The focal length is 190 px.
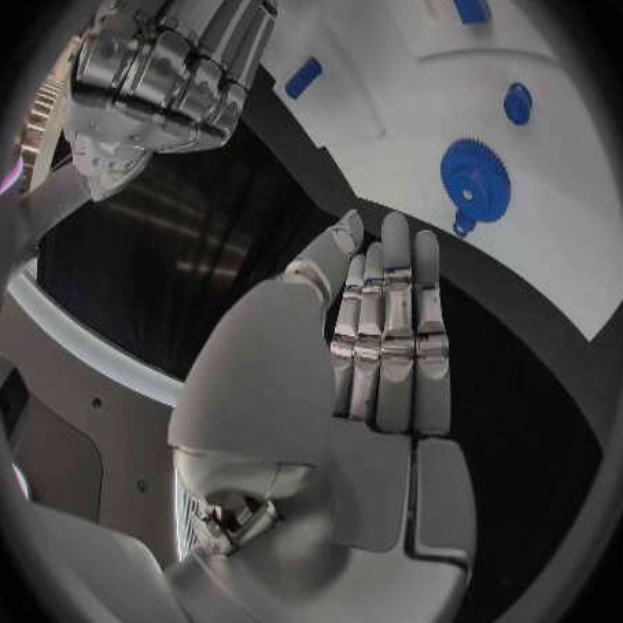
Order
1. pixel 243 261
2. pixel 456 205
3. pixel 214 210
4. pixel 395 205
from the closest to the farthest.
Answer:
pixel 456 205, pixel 395 205, pixel 214 210, pixel 243 261

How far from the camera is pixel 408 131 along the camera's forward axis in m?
0.12

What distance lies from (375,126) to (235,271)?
3.500 feet

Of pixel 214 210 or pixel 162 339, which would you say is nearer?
pixel 214 210

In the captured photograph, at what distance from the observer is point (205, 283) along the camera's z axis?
40.72 inches

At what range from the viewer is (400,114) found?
115 mm

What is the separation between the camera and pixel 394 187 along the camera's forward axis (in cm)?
21.1

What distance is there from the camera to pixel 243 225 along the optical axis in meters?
0.93

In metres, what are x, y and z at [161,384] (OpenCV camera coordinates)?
(-1.253, 0.495, 1.230)

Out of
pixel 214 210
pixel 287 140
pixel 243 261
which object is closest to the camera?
pixel 287 140

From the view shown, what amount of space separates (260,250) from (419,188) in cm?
99.6

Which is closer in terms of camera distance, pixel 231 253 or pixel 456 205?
pixel 456 205

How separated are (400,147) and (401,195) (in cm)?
7.2

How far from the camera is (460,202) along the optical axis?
11.2cm

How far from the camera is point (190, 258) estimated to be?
2.994 ft

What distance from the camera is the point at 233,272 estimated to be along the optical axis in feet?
3.52

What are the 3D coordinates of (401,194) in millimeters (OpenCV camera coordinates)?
(117, -122, 211)

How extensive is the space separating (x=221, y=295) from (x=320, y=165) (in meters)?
0.99

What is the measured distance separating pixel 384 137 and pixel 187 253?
3.498 ft

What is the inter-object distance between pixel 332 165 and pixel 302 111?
0.12m

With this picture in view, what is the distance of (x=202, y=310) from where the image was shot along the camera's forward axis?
1.13 m

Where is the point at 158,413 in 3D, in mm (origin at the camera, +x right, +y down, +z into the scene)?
(-1205, 650, 1110)

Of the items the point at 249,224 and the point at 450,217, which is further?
the point at 249,224
